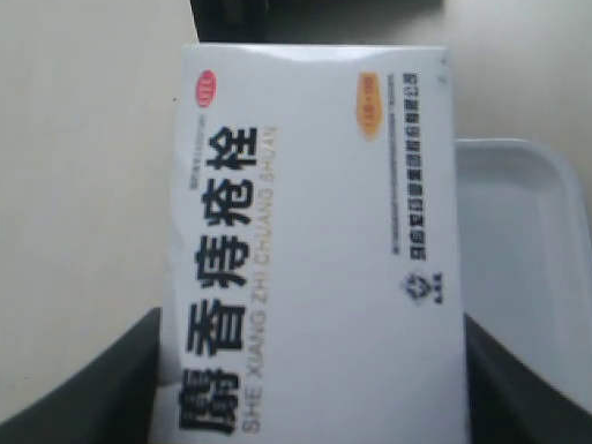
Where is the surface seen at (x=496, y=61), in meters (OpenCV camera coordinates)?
(0.112, -0.089, 0.313)

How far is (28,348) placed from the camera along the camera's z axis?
0.292 m

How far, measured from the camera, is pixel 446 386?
90 mm

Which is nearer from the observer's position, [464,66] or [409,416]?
[409,416]

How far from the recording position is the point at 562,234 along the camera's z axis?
26.4cm

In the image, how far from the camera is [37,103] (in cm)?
36.3

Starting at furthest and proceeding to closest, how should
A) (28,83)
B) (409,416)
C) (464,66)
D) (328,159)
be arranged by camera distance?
1. (28,83)
2. (464,66)
3. (328,159)
4. (409,416)

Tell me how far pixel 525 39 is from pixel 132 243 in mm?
245

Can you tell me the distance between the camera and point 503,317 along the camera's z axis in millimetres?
255

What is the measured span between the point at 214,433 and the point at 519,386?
4.3 cm

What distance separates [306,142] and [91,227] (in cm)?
24.1

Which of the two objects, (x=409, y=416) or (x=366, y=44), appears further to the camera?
(x=366, y=44)

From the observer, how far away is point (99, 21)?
1.265ft

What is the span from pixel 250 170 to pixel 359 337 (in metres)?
0.035

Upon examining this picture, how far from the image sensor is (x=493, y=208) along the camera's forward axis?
0.910 feet

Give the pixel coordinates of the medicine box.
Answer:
[311,236]

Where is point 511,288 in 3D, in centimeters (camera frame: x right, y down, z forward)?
(9.8, 3.0, 25.9)

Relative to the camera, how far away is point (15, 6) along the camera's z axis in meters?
0.408
